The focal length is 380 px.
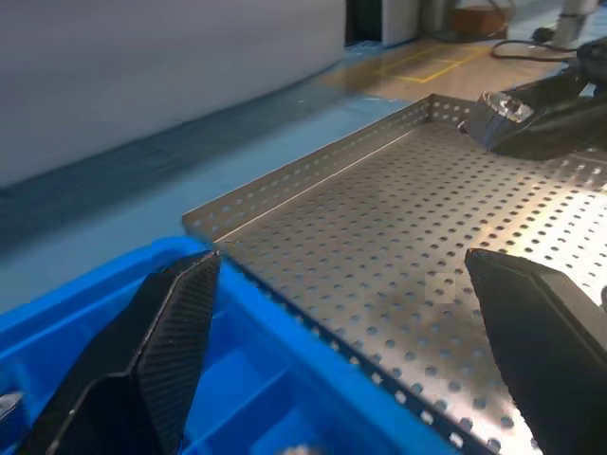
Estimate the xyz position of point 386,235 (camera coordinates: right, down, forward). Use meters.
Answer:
(0.077, 0.006, 0.348)

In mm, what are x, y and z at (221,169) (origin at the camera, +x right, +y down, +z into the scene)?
(-106, -77, 478)

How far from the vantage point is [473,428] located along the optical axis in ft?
0.658

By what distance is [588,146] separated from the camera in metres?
0.187

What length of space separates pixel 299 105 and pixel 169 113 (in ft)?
0.721

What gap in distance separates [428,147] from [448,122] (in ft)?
0.258

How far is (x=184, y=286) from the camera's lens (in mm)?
81

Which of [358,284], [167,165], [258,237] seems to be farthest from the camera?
[167,165]

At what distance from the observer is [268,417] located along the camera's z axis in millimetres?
191

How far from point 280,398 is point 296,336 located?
1.44 inches

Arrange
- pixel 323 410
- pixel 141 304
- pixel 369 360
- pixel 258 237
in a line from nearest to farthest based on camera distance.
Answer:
pixel 141 304, pixel 323 410, pixel 369 360, pixel 258 237

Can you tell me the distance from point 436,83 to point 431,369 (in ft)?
2.006

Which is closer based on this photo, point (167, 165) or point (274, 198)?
point (274, 198)

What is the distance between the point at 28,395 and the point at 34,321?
0.134 feet

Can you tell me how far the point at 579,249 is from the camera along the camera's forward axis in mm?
305

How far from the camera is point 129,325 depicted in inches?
2.65

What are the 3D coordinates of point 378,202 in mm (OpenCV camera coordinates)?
(79, -28, 394)

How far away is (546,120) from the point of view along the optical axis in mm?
184

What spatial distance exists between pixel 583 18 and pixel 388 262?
837mm

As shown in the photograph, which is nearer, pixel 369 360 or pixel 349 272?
pixel 369 360

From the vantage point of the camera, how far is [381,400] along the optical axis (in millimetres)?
156

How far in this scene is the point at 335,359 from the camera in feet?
0.569

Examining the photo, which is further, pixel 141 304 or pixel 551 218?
pixel 551 218
